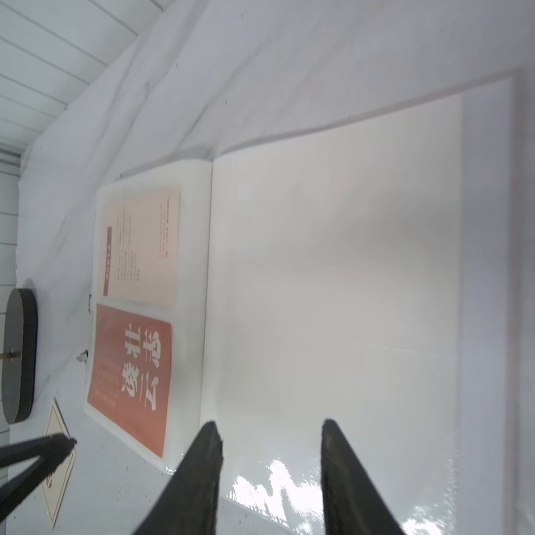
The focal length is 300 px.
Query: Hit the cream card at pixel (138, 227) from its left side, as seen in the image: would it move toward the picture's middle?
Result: yes
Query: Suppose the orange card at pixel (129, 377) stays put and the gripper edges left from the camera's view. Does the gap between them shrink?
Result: yes
